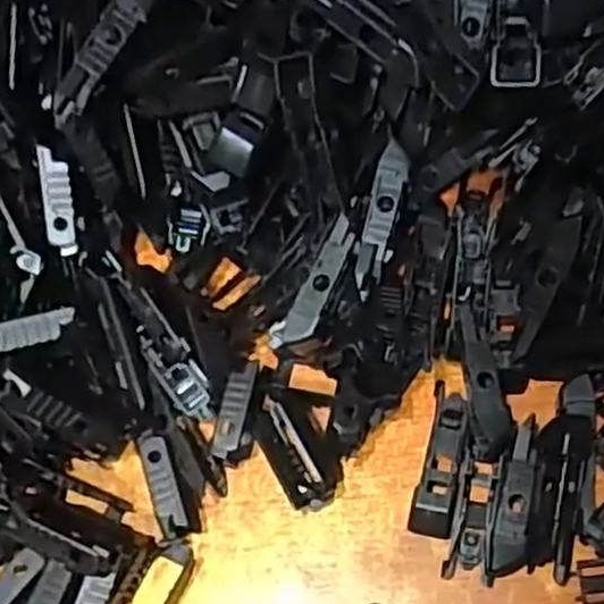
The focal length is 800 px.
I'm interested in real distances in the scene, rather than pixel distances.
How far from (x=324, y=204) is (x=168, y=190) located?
0.259 ft

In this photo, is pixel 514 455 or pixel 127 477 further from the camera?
pixel 127 477

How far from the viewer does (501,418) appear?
32.1cm

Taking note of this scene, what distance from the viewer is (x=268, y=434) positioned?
1.169 ft

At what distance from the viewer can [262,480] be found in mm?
353

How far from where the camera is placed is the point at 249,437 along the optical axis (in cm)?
36.0

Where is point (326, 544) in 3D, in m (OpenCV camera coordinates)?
(0.010, 0.105, 0.336)

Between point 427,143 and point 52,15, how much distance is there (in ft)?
0.539

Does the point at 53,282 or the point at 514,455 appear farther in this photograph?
the point at 53,282

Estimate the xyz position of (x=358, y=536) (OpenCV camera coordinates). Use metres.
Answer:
(0.024, 0.101, 0.335)

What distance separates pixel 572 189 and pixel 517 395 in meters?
0.094

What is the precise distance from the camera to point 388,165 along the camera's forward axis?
0.348 m

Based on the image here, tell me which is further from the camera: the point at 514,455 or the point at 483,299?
the point at 483,299

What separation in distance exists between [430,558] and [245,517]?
0.272 ft

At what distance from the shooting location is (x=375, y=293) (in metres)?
0.343

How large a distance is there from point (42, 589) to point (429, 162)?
241 mm

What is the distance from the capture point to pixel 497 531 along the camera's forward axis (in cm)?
31.3

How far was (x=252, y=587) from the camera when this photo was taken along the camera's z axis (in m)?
0.333

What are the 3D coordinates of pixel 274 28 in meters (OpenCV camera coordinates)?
(-0.010, -0.114, 0.361)

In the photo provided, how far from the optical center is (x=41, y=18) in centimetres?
36.6

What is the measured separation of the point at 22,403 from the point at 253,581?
11.7 cm
